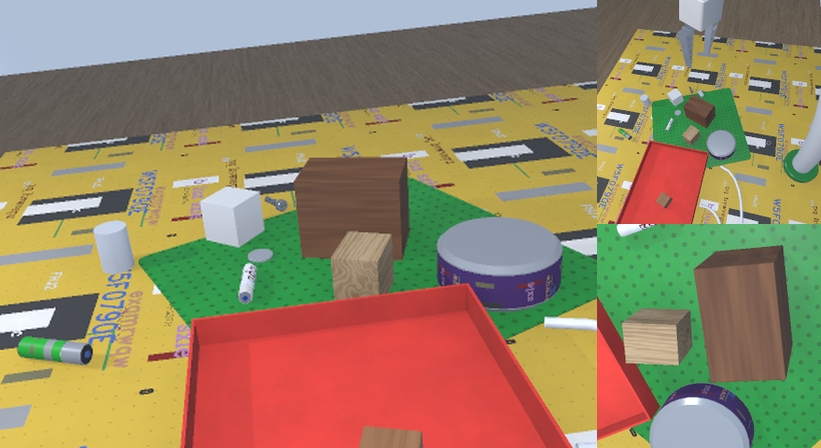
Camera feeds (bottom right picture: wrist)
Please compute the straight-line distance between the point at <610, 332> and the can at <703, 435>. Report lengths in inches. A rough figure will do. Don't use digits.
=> five inches
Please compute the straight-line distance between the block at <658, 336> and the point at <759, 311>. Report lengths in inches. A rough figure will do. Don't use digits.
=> four inches
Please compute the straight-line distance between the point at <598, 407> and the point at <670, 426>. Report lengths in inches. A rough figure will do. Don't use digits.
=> three inches
